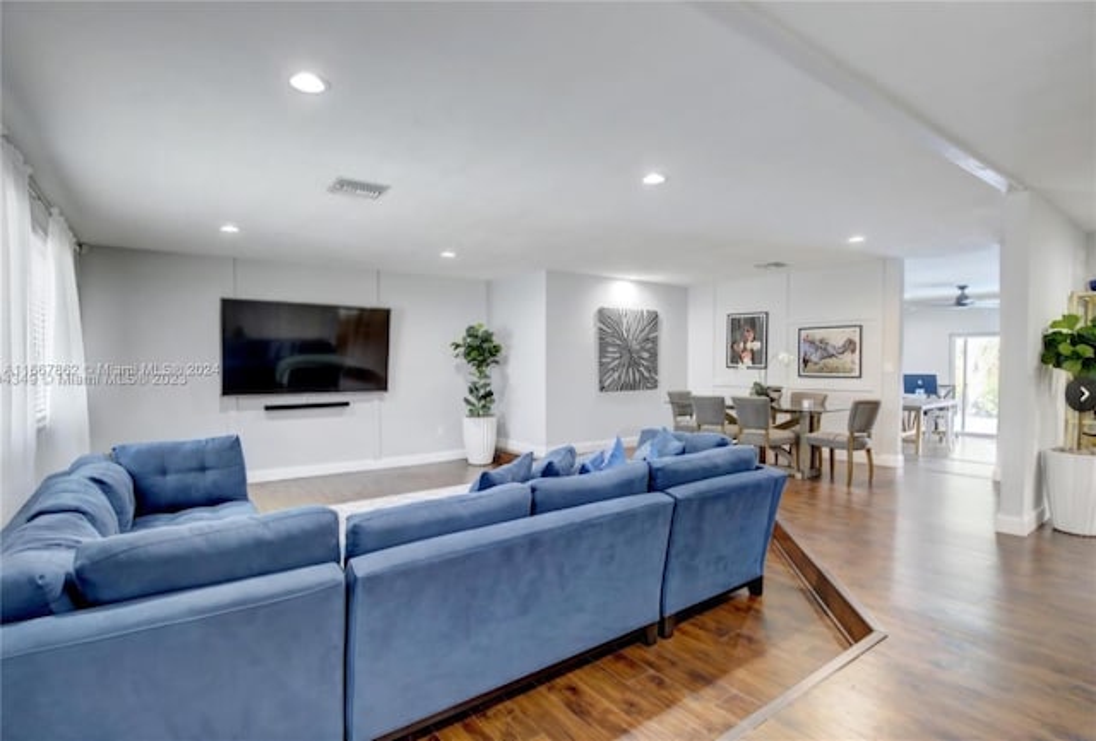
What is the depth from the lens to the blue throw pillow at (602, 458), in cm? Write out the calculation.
Edges: (577, 473), (622, 441)
True size across the view: about 29.4 cm
Apparent size = sqrt((622 - 577)^2 + (473 - 441)^2) = 55 px
Focal length: about 550 px
Depth = focal length * true size / apparent size = 550 * 29.4 / 55 = 294.0 cm
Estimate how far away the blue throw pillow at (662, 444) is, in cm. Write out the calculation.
Edges: (635, 449), (684, 445)
True size across the view: about 29.1 cm
Apparent size = sqrt((684 - 635)^2 + (449 - 445)^2) = 49 px
Depth = focal length * true size / apparent size = 550 * 29.1 / 49 = 326.6 cm
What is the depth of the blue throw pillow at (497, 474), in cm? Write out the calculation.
Edges: (469, 491), (533, 463)
True size across the view: about 32.2 cm
Apparent size = sqrt((533 - 469)^2 + (491 - 463)^2) = 70 px
Depth = focal length * true size / apparent size = 550 * 32.2 / 70 = 253.0 cm
